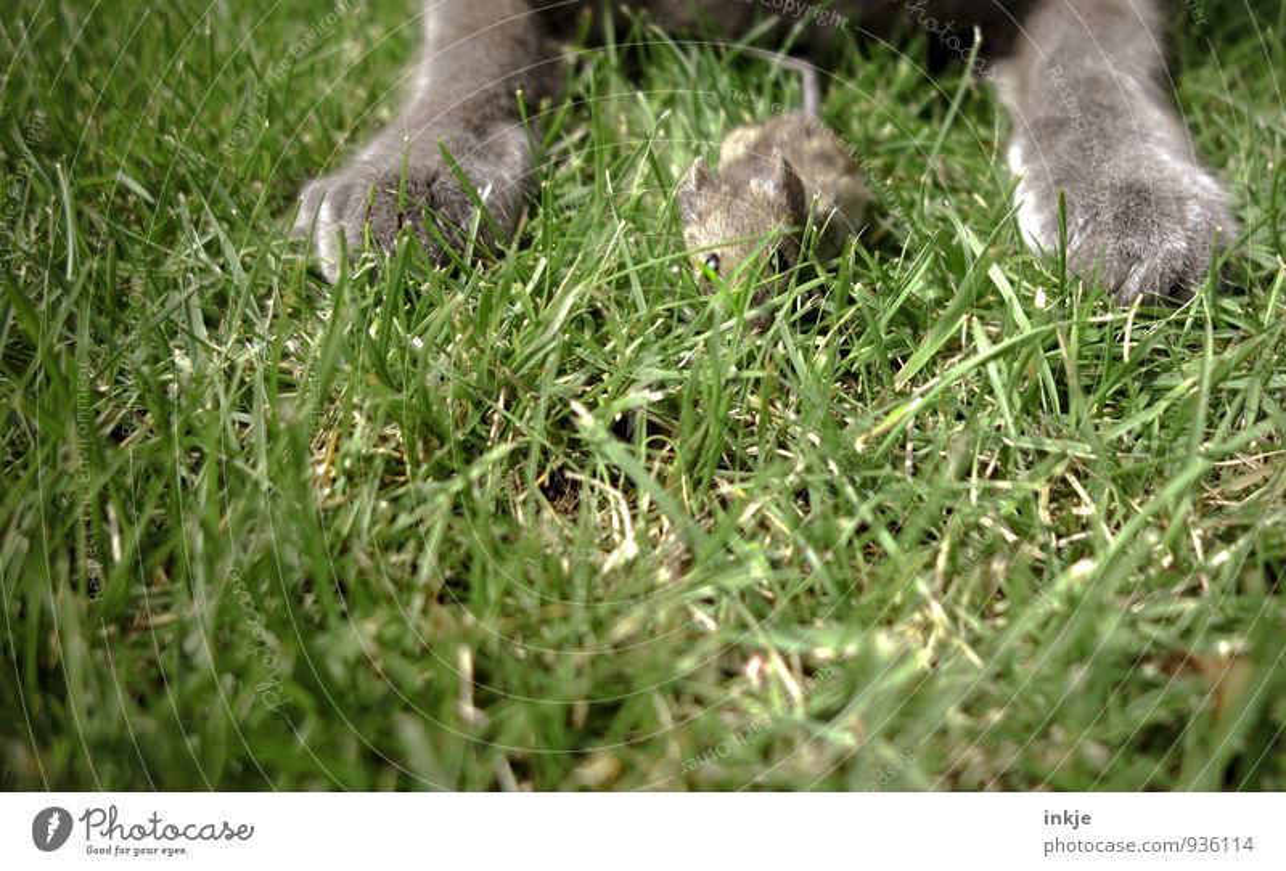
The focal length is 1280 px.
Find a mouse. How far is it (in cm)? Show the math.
Pixel: (772, 193)
Opposite edges: (698, 277), (833, 132)
Span in pixels = √((833 − 698)² + (277 − 132)²) = 198 px
Actual span ≈ 3.4 cm
Distance from the camera = focal length × actual span / span in pixels = 1280 × 3.4 / 198 = 22.0 cm
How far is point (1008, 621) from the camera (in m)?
0.173
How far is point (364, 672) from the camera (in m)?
0.166
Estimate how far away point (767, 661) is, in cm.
17.1
